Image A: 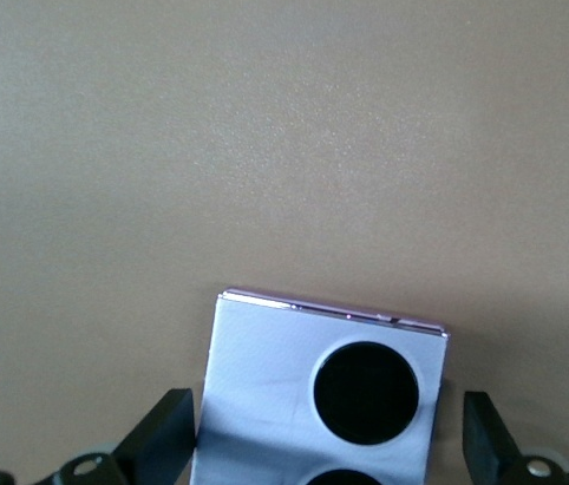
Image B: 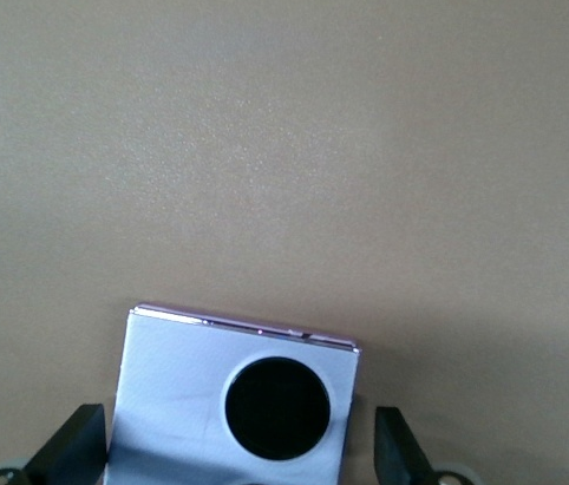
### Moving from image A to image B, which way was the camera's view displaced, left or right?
Right.

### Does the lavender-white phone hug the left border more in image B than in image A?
Yes.

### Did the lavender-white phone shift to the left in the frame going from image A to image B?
Yes.

